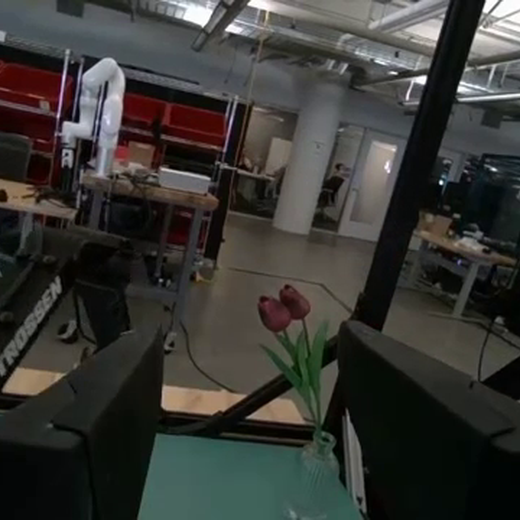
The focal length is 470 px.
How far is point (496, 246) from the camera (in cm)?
519.8
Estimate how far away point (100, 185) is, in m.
2.68
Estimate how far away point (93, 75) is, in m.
2.58
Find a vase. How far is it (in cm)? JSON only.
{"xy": [315, 477], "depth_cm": 71.3}
